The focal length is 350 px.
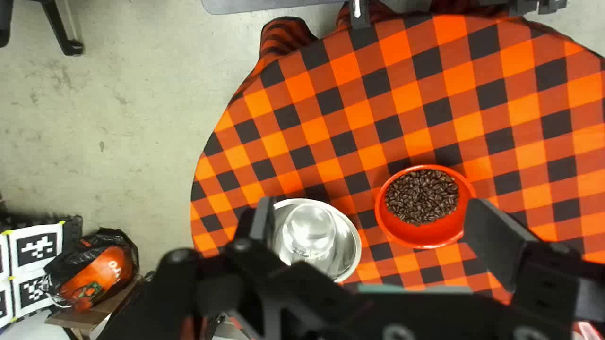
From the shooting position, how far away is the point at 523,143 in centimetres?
57.1

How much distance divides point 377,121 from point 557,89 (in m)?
0.27

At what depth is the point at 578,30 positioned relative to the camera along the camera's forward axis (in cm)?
106.6

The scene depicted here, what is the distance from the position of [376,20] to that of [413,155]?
0.23m

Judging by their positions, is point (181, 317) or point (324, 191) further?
point (324, 191)

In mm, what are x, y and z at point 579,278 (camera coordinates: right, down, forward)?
(85, 33, 106)

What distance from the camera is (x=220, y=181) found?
2.381 feet

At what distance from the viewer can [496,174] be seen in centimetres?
60.1

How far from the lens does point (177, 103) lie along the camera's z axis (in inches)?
60.72

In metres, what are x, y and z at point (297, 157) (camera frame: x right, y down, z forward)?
(-0.009, -0.026, 0.666)

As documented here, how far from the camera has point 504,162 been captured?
0.59 metres

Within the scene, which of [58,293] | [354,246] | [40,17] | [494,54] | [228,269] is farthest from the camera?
[58,293]

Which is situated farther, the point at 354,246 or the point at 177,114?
the point at 177,114

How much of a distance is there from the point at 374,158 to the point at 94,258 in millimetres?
1802

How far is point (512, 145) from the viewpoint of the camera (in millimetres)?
576

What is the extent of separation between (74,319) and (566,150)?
2103 mm

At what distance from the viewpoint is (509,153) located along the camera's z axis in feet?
1.91

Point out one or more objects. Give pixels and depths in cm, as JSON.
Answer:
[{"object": "beans", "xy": [422, 196], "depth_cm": 62.9}]
